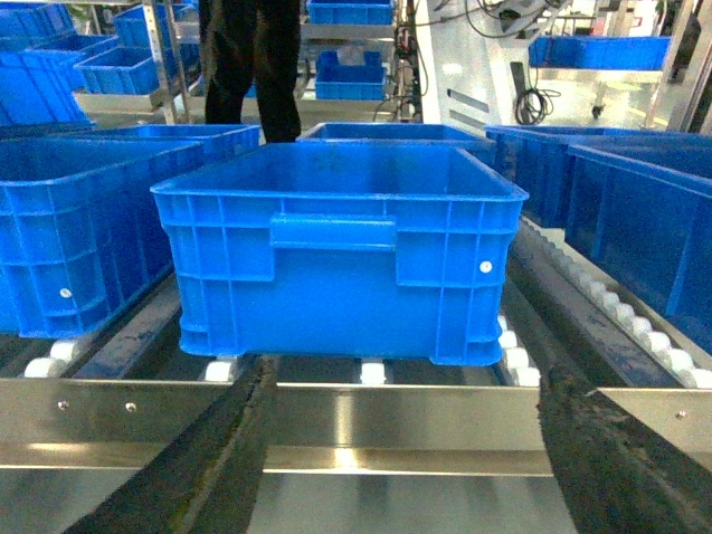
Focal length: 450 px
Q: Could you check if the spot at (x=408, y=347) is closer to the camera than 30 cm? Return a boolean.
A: False
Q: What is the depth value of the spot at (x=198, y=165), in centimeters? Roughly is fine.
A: About 76 cm from the camera.
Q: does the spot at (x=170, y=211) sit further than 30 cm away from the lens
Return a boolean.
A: True
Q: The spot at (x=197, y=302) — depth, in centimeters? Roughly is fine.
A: Around 42 cm.
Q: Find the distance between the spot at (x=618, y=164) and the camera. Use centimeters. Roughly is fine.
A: Approximately 60 cm.
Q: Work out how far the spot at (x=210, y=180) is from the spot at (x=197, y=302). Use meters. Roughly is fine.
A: About 0.14 m, straight-line.
